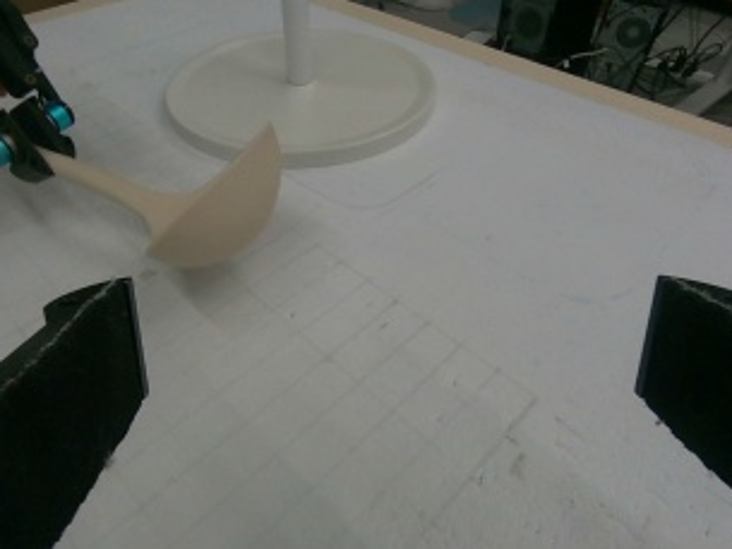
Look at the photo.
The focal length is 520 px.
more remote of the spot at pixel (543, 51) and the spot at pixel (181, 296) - The spot at pixel (543, 51)
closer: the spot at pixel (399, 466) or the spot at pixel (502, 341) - The spot at pixel (399, 466)
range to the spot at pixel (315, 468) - 19.8 cm
